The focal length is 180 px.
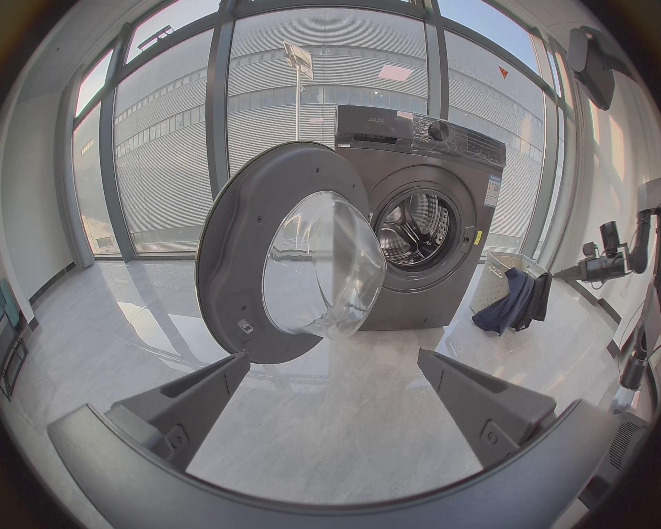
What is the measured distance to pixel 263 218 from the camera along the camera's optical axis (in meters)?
0.217

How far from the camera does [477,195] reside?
472mm

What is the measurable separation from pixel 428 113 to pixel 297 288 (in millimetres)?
1428

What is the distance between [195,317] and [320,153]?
38.90 inches

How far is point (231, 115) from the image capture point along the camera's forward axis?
949 millimetres

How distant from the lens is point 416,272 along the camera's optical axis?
0.626 metres

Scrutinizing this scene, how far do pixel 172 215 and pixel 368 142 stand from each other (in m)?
1.657

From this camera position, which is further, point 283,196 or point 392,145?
point 392,145

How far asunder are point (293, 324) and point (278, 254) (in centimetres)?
13.7

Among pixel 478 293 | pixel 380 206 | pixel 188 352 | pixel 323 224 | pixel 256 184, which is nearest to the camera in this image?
pixel 256 184

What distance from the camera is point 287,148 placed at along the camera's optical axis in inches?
8.86

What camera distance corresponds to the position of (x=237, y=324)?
0.228 meters

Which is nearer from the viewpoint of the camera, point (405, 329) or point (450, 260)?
point (450, 260)

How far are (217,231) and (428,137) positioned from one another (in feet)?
1.846

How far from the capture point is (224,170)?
1.067m

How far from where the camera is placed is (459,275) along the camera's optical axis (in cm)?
61.9

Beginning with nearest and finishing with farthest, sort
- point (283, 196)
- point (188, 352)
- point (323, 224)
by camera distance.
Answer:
point (283, 196) < point (323, 224) < point (188, 352)

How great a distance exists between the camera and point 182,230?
1.269m

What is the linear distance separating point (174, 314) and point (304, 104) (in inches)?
59.88

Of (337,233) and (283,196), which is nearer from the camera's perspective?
(283,196)

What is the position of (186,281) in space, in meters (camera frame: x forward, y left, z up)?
(1.055, 1.024, -0.128)

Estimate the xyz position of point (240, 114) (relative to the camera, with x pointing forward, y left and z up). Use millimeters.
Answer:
(953, 638, 1064)

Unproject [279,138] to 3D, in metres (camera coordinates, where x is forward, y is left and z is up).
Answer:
(1.049, 0.349, 0.863)
